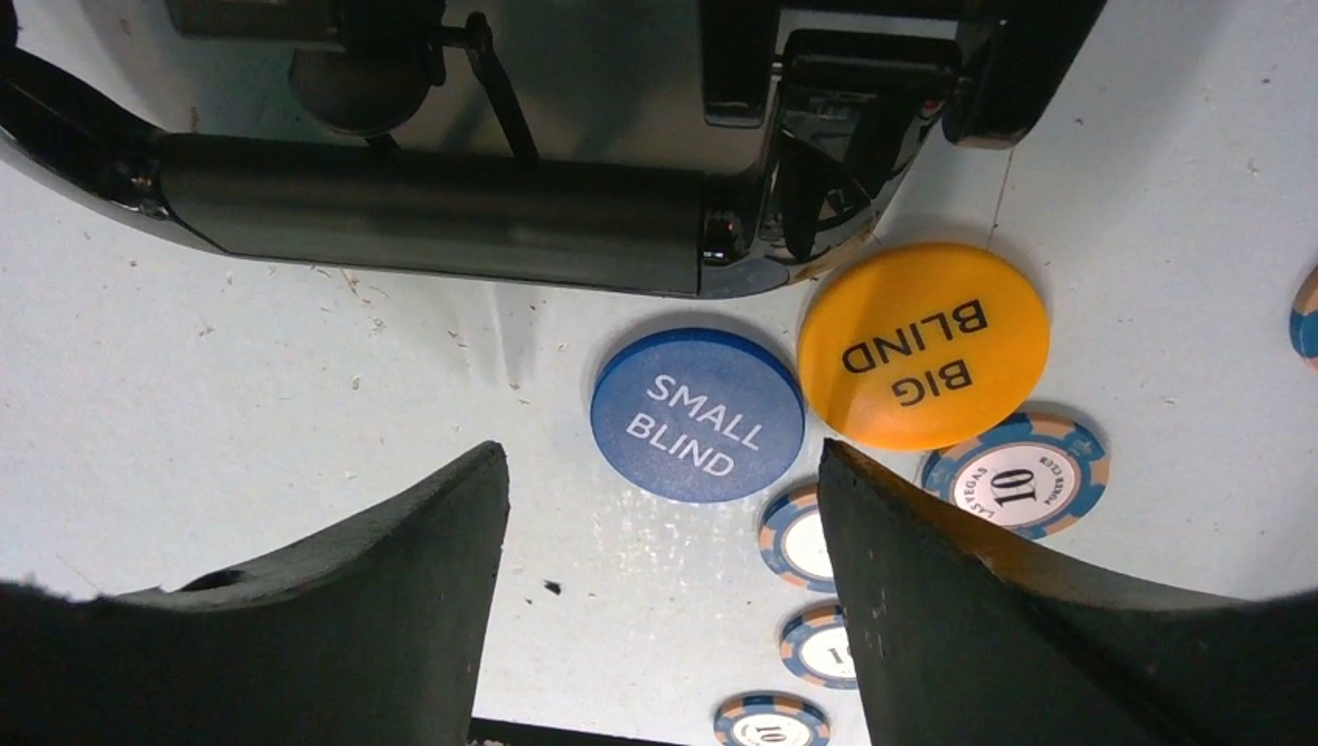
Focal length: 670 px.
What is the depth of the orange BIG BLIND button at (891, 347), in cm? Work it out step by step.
True span ≈ 4.8 cm
Edges: (799, 347), (1048, 347)
Apparent span = 1048 − 799 = 249 px
Distance from the camera = focal length × true span ÷ apparent span = 670 × 4.8 ÷ 249 = 12.9 cm
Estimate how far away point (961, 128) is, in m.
0.07
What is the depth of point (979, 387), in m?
0.14
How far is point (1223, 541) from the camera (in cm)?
16.0
